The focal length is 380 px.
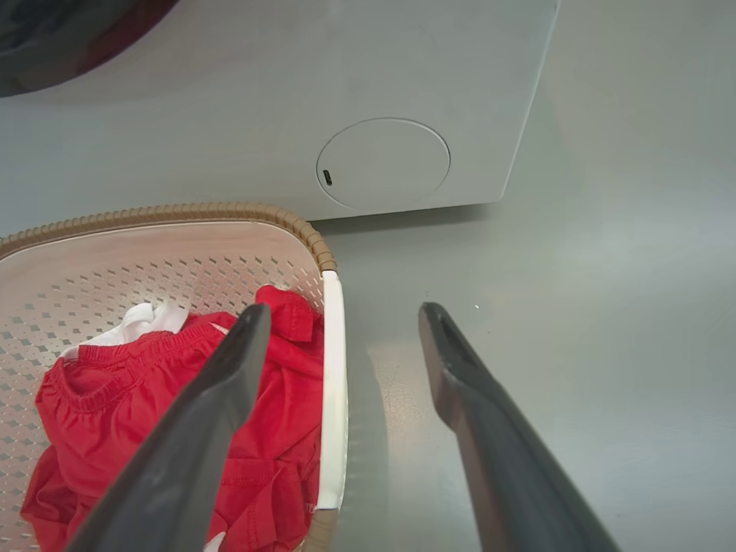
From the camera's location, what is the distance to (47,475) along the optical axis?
0.906ft

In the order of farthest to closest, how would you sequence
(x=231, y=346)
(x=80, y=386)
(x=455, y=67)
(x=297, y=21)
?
1. (x=80, y=386)
2. (x=455, y=67)
3. (x=297, y=21)
4. (x=231, y=346)

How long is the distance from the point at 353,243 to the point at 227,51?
0.20 meters

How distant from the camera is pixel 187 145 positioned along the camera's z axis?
28.5 centimetres

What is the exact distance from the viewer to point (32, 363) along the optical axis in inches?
11.61

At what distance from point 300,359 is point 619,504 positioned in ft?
0.82

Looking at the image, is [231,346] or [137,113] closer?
[231,346]

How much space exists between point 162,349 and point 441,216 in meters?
0.28

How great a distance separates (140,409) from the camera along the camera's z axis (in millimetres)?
264

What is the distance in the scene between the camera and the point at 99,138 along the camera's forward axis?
274mm

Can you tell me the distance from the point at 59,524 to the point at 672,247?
0.55m

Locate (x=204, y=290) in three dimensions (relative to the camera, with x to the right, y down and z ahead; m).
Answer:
(-0.137, 0.013, 0.312)

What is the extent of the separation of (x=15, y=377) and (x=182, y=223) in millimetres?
202

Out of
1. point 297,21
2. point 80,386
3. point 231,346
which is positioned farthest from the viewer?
point 80,386

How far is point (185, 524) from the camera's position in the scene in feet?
0.18

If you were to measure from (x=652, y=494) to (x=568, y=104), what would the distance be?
405 millimetres

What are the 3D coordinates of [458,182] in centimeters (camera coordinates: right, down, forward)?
(7.9, -8.2, 34.4)

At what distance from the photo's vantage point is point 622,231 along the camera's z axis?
36.2cm

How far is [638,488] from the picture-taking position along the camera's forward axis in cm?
25.7

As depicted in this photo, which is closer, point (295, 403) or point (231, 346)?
point (231, 346)

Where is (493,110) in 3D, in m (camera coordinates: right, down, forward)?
(0.089, -0.118, 0.284)

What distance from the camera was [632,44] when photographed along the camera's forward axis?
496 millimetres
